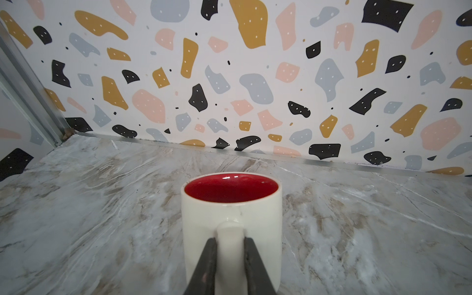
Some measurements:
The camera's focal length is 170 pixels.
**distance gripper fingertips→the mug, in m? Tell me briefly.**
roughly 0.019 metres

